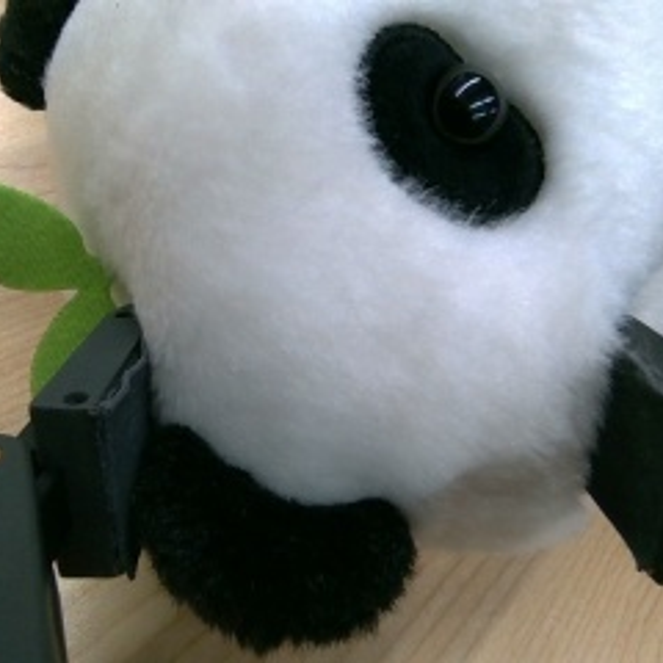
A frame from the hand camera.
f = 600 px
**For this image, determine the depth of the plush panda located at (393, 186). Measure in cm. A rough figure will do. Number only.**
8

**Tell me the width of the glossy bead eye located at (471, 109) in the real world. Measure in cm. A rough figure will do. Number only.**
1

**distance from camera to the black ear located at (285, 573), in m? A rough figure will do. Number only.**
0.09

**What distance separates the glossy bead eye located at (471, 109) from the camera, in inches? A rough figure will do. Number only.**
3

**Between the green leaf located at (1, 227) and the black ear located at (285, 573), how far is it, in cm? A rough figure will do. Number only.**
7

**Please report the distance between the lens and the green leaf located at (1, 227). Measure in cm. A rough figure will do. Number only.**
10

